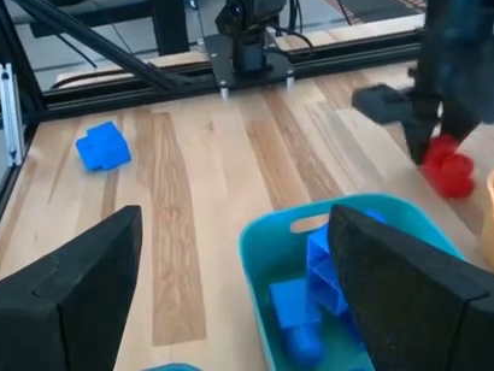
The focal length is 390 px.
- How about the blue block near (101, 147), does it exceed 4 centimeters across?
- yes
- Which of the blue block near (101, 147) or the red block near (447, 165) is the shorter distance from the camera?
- The red block is closest.
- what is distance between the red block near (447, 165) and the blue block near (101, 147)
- Looks like 41 centimeters.
